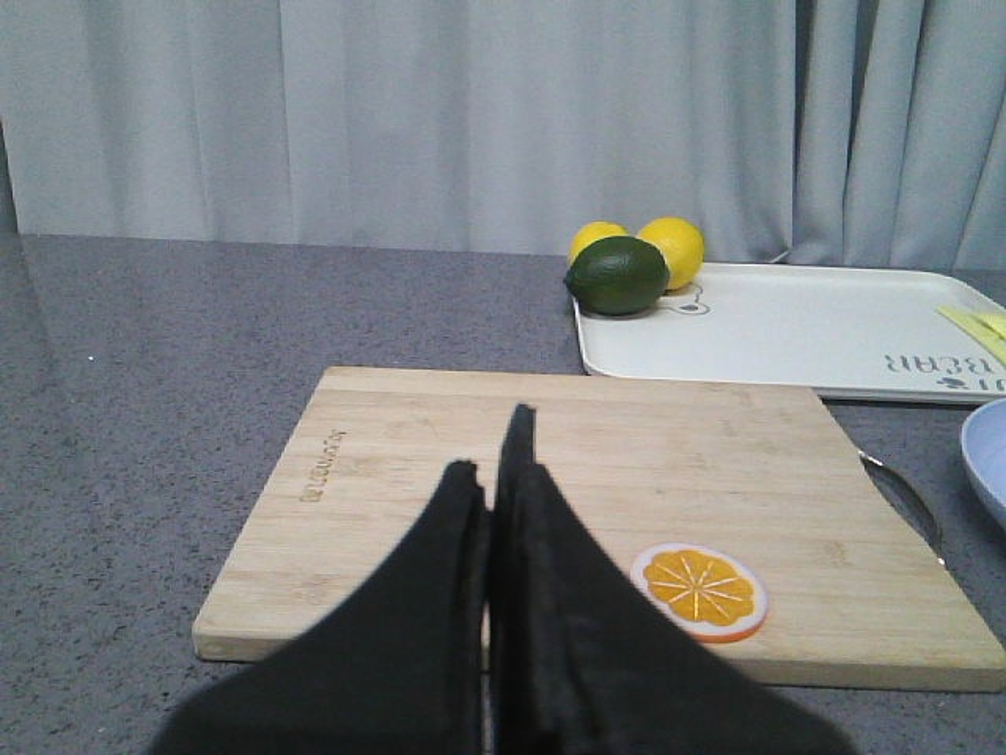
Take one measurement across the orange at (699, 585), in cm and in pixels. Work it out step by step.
Physical size ≈ 5.8 cm
Edge pixels: (649, 548), (756, 629)
Apparent size = √((756 - 649)² + (629 - 548)²) = 134 px
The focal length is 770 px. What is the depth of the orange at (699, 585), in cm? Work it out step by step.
Depth = focal length · physical size / apparent size = 770 · 5.8 / 134 = 33.3 cm
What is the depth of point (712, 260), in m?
0.85
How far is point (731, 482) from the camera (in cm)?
42.1
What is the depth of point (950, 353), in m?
0.62
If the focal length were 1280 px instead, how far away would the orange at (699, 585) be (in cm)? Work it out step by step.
Depth = focal length · physical size / apparent size = 1280 · 5.8 / 134 = 55.4 cm
